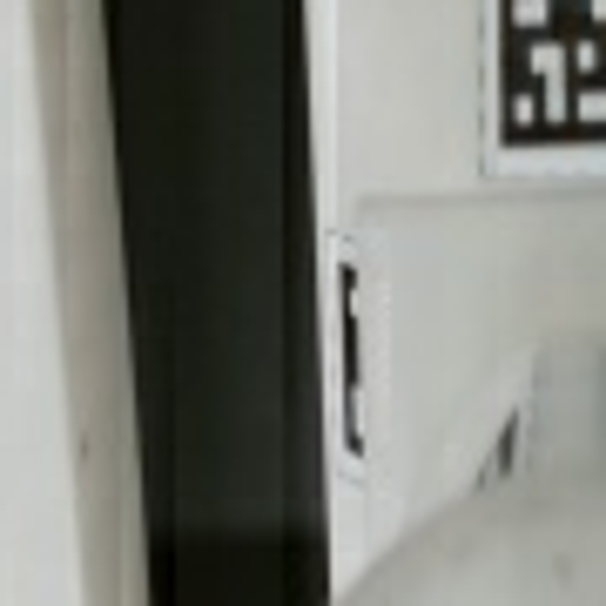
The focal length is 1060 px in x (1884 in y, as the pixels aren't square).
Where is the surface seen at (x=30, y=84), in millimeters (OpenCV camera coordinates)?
(-40, -18, 169)

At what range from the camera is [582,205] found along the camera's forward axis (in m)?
0.12

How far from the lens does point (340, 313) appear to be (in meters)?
0.19

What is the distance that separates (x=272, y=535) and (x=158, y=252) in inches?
1.46

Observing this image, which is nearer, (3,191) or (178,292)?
(3,191)

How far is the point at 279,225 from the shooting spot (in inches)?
7.76

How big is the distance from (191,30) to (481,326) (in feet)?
0.27

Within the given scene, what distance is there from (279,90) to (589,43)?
0.186 feet

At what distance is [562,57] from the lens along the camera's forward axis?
165 millimetres

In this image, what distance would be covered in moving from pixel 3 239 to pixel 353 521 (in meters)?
0.06

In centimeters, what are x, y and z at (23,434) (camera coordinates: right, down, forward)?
(-4.4, 1.2, 17.8)

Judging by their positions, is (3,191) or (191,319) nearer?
(3,191)

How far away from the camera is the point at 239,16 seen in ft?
0.63

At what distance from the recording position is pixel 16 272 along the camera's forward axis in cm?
17.4

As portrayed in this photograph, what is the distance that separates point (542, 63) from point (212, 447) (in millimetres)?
78

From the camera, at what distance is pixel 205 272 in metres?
0.20

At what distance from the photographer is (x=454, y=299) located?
0.420ft

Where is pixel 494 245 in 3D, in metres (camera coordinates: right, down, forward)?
(0.023, -0.004, 0.126)

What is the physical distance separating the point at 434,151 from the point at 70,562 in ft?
0.23

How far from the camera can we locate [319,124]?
0.18 m
